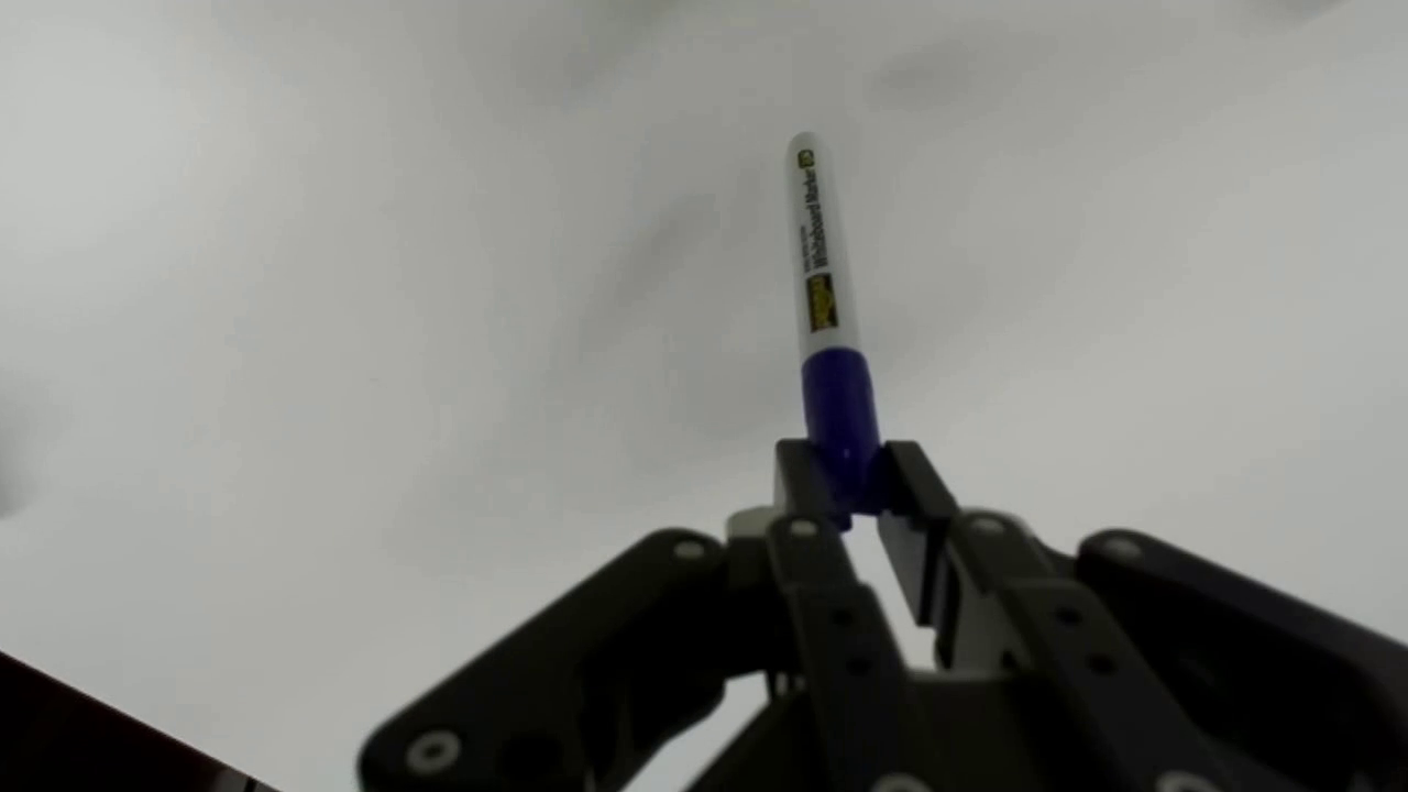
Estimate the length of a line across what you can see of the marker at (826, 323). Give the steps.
Real span ~ 1.3 cm
Endpoints: (798, 327), (855, 319)
Span in the image = sqrt((855 - 798)**2 + (327 - 319)**2) = 58 px
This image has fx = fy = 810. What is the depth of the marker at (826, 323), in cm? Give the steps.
Distance from the camera = focal length * real span / span in the image = 810 * 1.3 / 58 = 18.2 cm
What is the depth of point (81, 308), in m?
0.329
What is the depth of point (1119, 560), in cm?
11.7
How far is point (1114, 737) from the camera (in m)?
0.076
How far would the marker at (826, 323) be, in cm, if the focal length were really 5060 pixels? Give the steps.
Distance from the camera = focal length * real span / span in the image = 5060 * 1.3 / 58 = 113.4 cm
